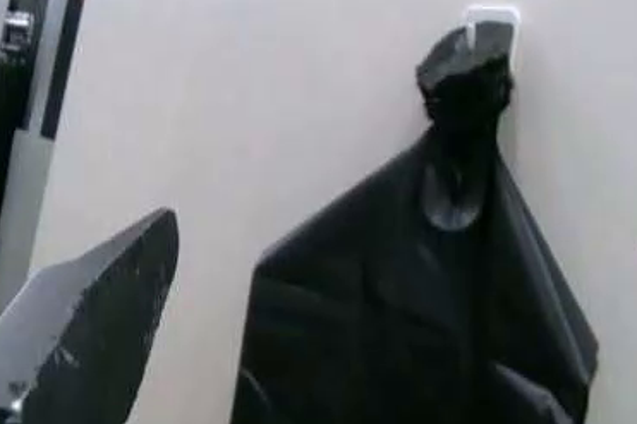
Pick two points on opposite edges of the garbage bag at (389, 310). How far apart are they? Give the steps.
True span ≈ 26.5 cm
Edge pixels: (250, 288), (595, 343)
Apparent span = √((595 - 250)² + (343 - 288)²) = 349 px
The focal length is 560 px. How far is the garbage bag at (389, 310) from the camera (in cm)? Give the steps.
Depth = focal length × true span / apparent span = 560 × 26.5 / 349 = 42.5 cm
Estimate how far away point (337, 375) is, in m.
0.438
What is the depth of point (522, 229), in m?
0.388
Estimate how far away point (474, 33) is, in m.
0.428
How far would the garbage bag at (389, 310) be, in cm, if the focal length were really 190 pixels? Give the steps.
Depth = focal length × true span / apparent span = 190 × 26.5 / 349 = 14.4 cm
